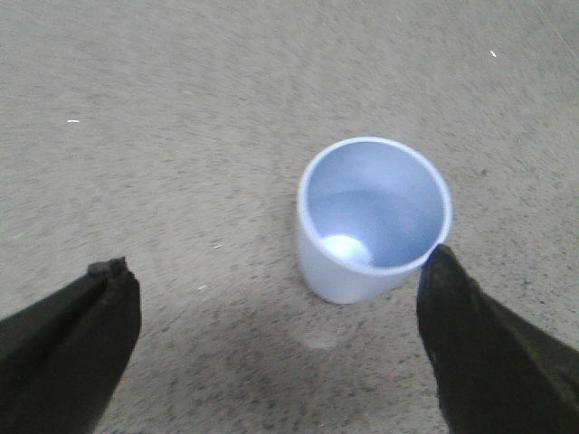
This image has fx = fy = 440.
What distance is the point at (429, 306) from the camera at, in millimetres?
approx. 103 millimetres
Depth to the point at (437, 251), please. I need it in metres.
approx. 0.103 metres
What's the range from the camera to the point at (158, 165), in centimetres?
approx. 35.5 centimetres
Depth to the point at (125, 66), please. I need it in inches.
approx. 15.9 inches
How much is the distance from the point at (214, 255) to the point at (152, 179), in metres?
approx. 0.082 metres
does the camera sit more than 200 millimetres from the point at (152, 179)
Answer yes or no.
yes
